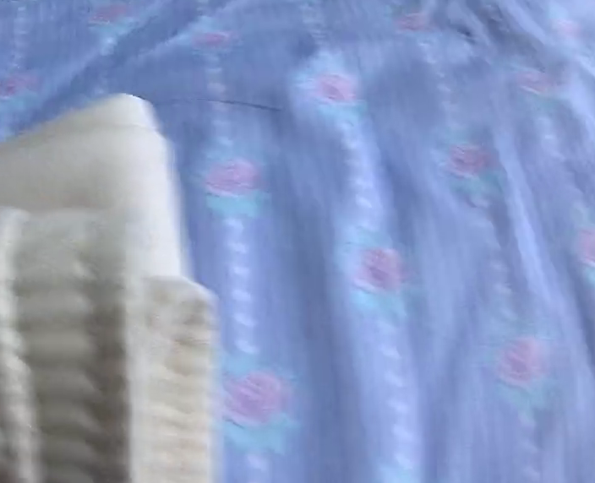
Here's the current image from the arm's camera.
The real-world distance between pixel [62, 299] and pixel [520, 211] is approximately 17.3 centimeters.
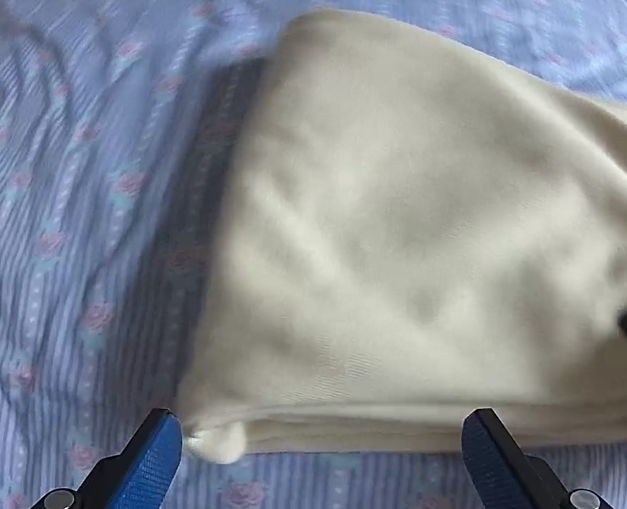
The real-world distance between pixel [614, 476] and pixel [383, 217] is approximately 22.5 centimeters.
